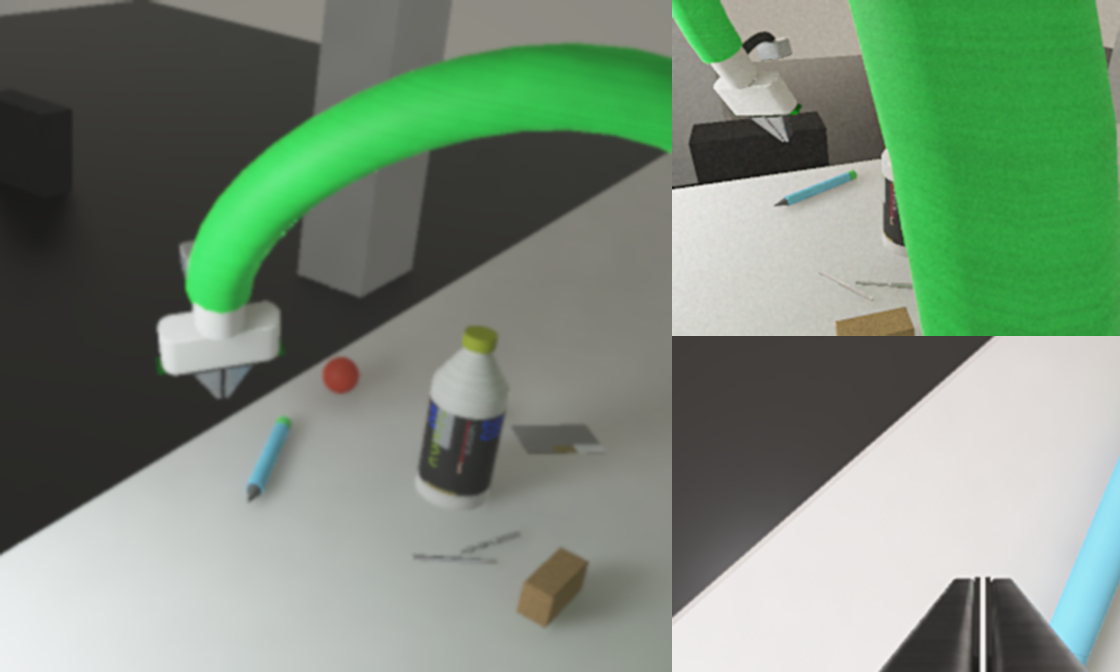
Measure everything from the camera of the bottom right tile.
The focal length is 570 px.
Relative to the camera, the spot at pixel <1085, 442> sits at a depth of 18.7 centimetres.
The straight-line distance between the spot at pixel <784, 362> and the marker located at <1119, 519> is 79.0 centimetres.
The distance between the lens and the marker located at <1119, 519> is 17.1 centimetres.
